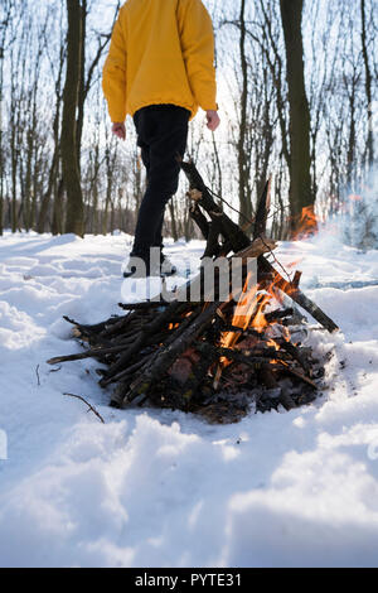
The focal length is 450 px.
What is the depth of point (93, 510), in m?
0.877
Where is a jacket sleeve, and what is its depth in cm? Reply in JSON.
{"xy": [116, 73], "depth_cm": 223.3}
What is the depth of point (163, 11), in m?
2.025
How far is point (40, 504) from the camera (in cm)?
87.4
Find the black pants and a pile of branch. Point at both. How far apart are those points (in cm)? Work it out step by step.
Black pants: at (159, 168), depth ≈ 210.9 cm
Pile of branch: at (199, 329), depth ≈ 132.5 cm
Offset in the image plane ≈ 71.5 cm
Depth offset = 210.9 − 132.5 = 78.4 cm
Straight-line distance = √(offset in the image plane² + depth offset²) = √(71.5² + 78.4²) = 106.1 cm
